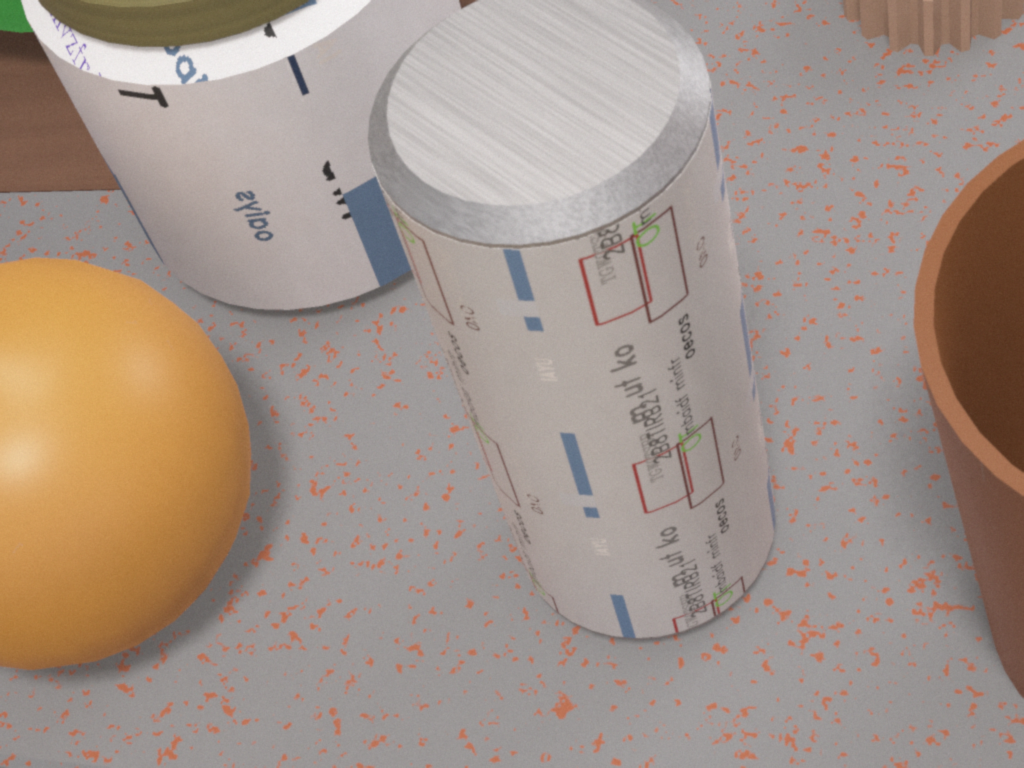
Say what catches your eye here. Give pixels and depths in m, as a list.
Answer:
- can (587, 299): 0.286 m

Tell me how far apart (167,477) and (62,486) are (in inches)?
0.80

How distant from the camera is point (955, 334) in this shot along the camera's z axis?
31.0cm

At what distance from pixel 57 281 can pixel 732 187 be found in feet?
0.53

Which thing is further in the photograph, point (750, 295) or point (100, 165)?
point (100, 165)

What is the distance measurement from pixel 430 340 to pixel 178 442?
8.9 centimetres

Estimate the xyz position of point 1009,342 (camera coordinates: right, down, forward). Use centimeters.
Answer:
(8.7, -0.7, 33.2)

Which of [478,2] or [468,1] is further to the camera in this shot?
[468,1]

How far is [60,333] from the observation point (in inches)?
14.06

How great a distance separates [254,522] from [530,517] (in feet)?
0.29

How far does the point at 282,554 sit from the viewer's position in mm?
409

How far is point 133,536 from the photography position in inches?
13.98

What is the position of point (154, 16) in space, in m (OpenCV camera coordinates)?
(-0.069, -0.071, 0.368)

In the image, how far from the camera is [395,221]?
0.29 metres

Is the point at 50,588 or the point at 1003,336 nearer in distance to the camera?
the point at 1003,336

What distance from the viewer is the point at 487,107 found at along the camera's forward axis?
0.29 metres

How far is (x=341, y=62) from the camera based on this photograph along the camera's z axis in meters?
0.39

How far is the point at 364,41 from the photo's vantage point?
15.20 inches
